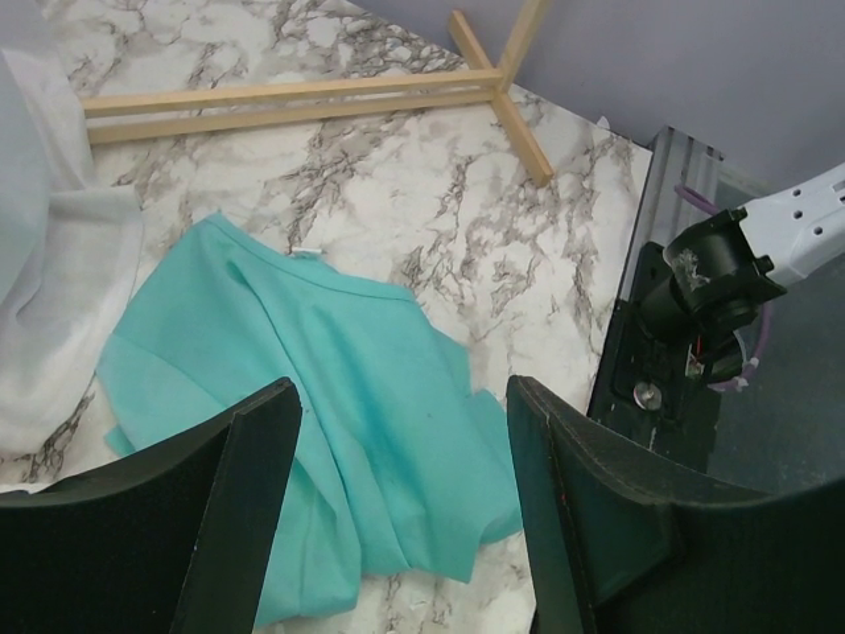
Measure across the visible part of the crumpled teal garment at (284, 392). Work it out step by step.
Actual size ≈ 32.7 cm
Edge pixels: (171, 253), (430, 573)
Size in the image = sqrt((430 - 171)^2 + (573 - 253)^2) = 412 px
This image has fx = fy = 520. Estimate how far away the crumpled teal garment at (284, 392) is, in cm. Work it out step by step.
Distance from the camera = focal length * actual size / size in the image = 520 * 32.7 / 412 = 41.3 cm
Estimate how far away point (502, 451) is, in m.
0.40
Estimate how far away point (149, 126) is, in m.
0.48
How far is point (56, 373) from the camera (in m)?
0.39
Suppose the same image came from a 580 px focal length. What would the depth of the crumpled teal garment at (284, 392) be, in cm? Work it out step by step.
Distance from the camera = focal length * actual size / size in the image = 580 * 32.7 / 412 = 46.0 cm
